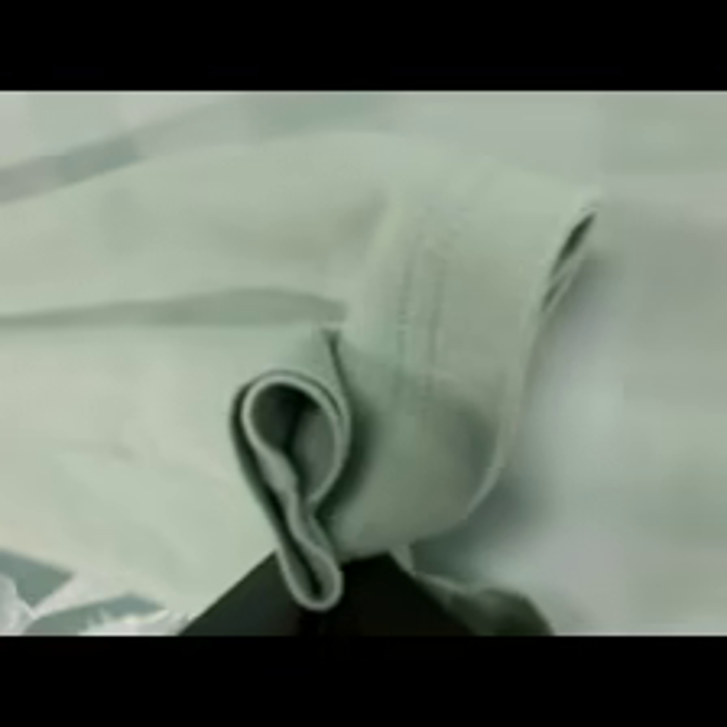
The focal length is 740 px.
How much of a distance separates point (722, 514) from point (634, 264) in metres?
0.06

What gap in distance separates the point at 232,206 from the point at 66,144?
0.06m

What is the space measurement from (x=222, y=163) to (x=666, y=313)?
4.58 inches

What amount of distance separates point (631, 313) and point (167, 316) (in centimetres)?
13.3

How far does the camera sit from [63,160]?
0.23 metres

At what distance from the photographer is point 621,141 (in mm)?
140

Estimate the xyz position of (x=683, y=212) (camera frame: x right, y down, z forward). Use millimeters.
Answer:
(70, -36, 141)

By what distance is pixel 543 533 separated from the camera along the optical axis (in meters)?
0.20

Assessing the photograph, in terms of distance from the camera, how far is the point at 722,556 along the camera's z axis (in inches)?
6.81

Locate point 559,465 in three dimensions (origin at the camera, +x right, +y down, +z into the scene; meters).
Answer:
(0.061, 0.015, 0.185)

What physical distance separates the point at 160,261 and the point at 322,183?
0.06 m

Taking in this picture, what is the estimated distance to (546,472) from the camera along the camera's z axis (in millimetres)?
187

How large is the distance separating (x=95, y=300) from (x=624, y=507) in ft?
0.56

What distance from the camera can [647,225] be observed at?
0.15m

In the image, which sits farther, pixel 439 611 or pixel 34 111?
pixel 34 111

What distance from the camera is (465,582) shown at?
0.21m

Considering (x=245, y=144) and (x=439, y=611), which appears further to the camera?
(x=245, y=144)

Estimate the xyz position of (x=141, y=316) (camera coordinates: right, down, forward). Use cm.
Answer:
(-5.5, -2.8, 23.5)

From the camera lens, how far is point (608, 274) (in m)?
0.16

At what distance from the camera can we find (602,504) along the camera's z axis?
18.6 cm
